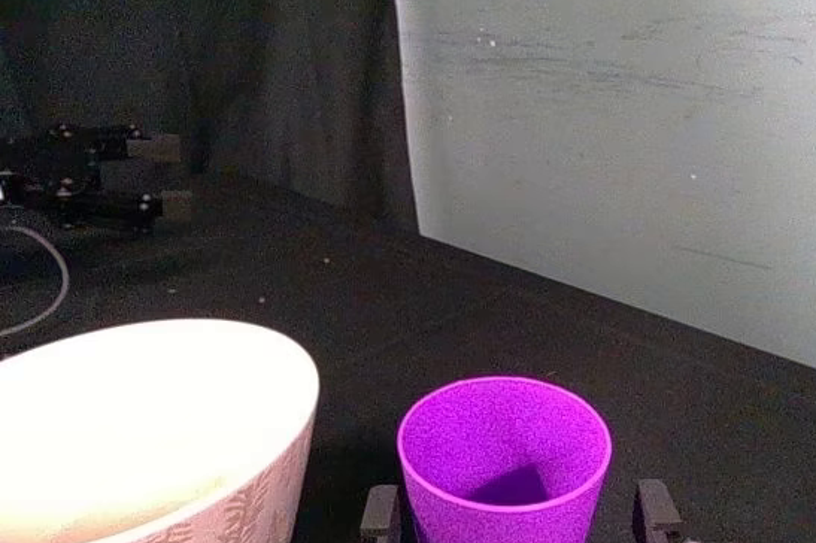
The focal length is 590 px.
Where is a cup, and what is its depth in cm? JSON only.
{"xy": [504, 455], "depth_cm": 21.6}
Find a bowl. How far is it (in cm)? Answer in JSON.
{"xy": [157, 437], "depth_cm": 25.9}
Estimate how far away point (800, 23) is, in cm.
57.2
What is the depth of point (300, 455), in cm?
19.7
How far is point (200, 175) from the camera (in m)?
0.85
